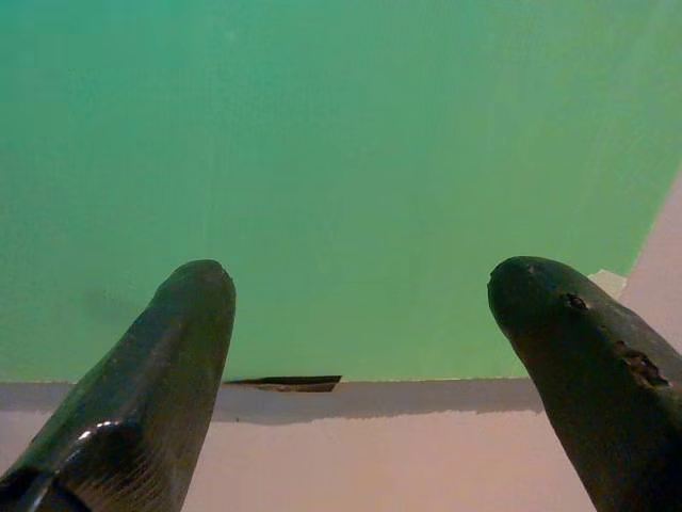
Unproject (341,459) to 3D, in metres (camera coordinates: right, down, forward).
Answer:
(0.000, 0.147, 0.305)

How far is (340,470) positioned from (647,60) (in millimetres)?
312

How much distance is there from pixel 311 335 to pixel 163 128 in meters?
0.128

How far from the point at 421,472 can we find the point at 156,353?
327 mm

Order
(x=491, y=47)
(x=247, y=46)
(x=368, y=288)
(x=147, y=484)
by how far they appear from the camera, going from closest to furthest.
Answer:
(x=147, y=484), (x=247, y=46), (x=491, y=47), (x=368, y=288)

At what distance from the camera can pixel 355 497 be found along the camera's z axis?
328 mm

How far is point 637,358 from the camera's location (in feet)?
0.206

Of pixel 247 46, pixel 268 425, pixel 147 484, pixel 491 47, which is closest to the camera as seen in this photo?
pixel 147 484

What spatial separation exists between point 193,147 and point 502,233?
0.550 feet

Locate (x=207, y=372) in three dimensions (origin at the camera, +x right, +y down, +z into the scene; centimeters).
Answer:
(-2.5, 2.2, 7.9)

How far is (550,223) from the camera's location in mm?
247

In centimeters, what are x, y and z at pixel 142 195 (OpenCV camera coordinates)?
(-8.6, -2.4, 18.5)

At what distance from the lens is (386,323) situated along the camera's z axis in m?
0.248

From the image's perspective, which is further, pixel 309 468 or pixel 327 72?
pixel 309 468

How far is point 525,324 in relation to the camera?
8.7 cm

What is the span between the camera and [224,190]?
193 millimetres

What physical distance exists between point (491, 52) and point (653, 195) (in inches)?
5.72

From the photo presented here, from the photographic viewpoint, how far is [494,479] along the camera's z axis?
36.7cm

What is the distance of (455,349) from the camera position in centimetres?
27.1

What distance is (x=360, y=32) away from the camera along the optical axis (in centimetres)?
18.0

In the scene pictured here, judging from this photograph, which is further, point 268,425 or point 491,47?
point 268,425

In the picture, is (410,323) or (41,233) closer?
(41,233)

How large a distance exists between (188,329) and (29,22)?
14.9cm
